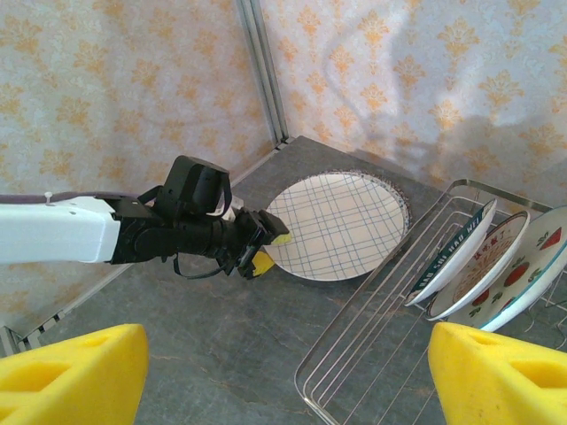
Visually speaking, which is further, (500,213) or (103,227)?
(500,213)

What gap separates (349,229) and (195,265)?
0.979ft

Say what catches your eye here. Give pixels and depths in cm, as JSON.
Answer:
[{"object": "dish rack", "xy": [354, 354], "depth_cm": 49.0}]

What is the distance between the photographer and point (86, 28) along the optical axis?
0.548m

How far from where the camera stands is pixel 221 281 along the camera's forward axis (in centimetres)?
62.3

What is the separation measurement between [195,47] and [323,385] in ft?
2.124

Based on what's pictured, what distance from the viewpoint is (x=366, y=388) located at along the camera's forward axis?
456 mm

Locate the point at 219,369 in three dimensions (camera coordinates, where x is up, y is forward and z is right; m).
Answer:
(-0.238, 0.512, -0.101)

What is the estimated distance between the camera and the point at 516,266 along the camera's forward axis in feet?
1.408

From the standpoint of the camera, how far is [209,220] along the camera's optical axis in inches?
17.90

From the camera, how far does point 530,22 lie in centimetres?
41.6

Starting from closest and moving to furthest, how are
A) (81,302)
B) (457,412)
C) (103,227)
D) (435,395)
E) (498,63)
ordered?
1. (457,412)
2. (103,227)
3. (435,395)
4. (498,63)
5. (81,302)

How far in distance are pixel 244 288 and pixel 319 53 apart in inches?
18.69

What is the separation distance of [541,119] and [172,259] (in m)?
0.655

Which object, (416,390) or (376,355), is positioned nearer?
(416,390)

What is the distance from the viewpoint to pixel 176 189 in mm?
413

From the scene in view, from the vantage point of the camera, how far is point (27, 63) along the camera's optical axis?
516 mm

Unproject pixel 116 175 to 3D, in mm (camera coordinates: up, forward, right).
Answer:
(67, 684, -339)
